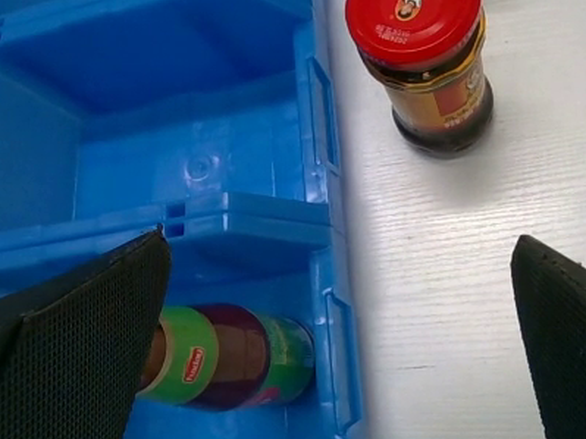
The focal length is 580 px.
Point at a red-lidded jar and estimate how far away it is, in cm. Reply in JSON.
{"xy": [416, 22], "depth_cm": 26.7}
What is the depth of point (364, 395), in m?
0.354
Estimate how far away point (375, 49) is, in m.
0.269
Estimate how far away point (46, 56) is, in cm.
38.7
